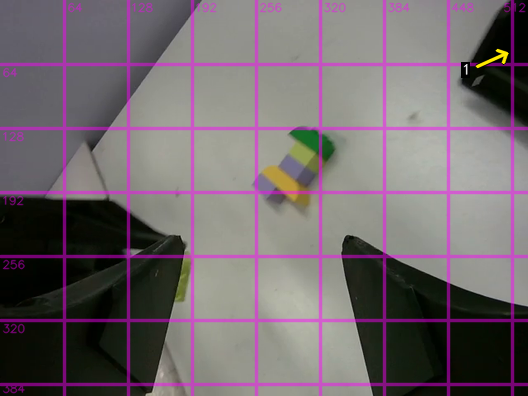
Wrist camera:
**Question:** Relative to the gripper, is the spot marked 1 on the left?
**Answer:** No.

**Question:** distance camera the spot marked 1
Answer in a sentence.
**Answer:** The spot marked 1 sits about 28.5 centimetres away.

